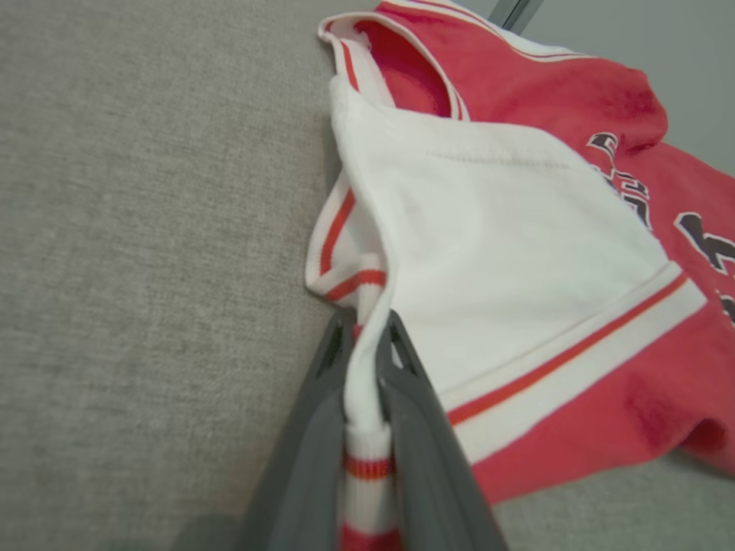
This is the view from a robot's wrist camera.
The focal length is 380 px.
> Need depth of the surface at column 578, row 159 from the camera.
About 15 cm.
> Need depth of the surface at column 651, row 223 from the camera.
About 20 cm.
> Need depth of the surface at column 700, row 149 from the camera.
About 77 cm.
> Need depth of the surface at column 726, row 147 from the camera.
About 77 cm.
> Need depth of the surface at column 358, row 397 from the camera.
About 7 cm.
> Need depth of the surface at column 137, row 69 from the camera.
About 12 cm.
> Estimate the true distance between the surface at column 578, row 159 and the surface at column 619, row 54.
approx 68 cm
